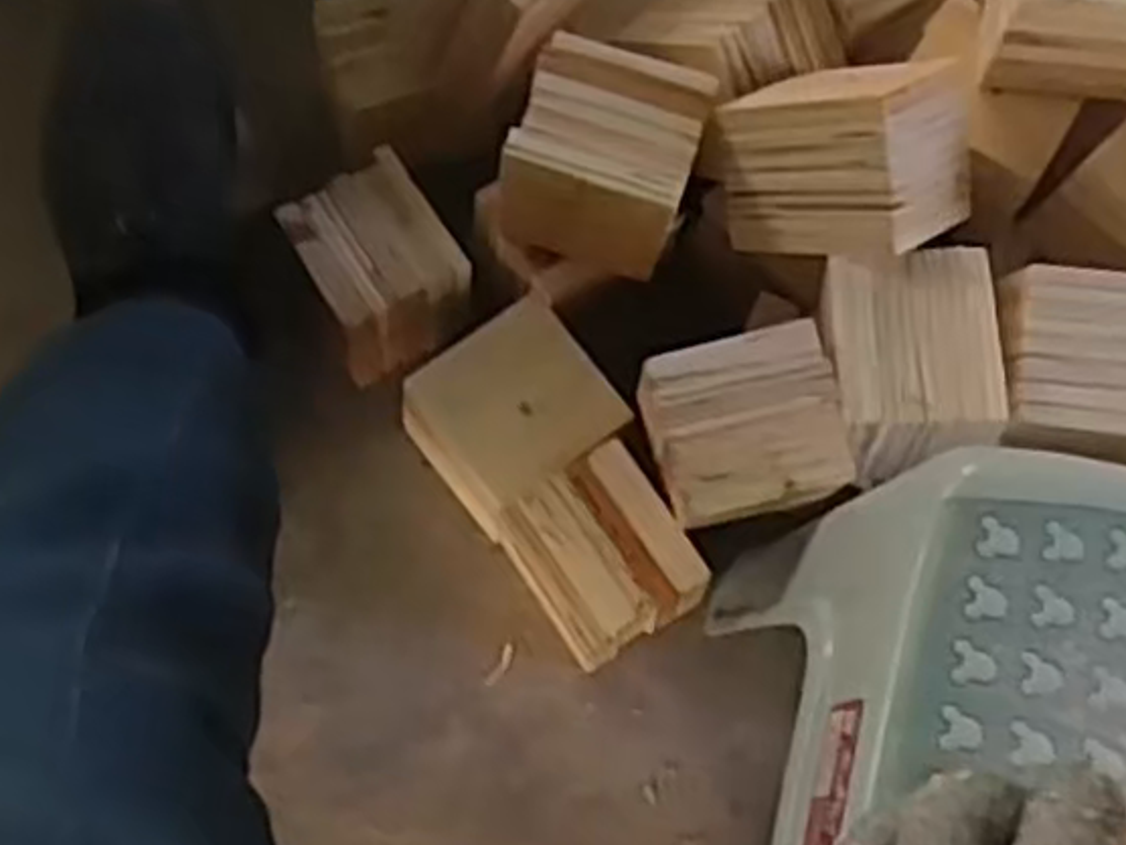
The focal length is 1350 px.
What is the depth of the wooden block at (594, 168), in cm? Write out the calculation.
Edge pixels: (632, 51), (563, 258)
Physical span ≈ 11.9 cm
Span in pixels = √((632 − 563)² + (258 − 51)²) = 218 px
Distance = focal length × physical span ÷ span in pixels = 1350 × 11.9 ÷ 218 = 73.7 cm
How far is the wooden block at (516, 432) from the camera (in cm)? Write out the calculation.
Edge pixels: (436, 470), (586, 352)
Physical span ≈ 11.2 cm
Span in pixels = √((586 − 436)² + (470 − 352)²) = 191 px
Distance = focal length × physical span ÷ span in pixels = 1350 × 11.2 ÷ 191 = 79.2 cm
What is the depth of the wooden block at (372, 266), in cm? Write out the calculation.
Edge pixels: (329, 180), (431, 355)
Physical span ≈ 12.3 cm
Span in pixels = √((431 − 329)² + (355 − 180)²) = 203 px
Distance = focal length × physical span ÷ span in pixels = 1350 × 12.3 ÷ 203 = 81.8 cm
